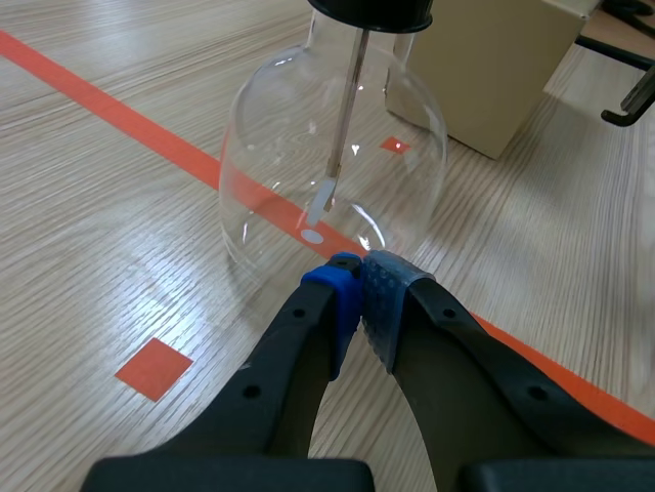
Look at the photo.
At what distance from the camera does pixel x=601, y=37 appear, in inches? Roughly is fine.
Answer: 22
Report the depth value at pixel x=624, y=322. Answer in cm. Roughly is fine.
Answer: 22
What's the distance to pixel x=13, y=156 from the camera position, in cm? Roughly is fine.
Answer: 21
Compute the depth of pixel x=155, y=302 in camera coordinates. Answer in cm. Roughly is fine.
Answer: 17
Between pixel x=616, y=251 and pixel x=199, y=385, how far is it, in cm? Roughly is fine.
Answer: 26
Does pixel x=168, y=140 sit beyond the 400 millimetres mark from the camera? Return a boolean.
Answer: false
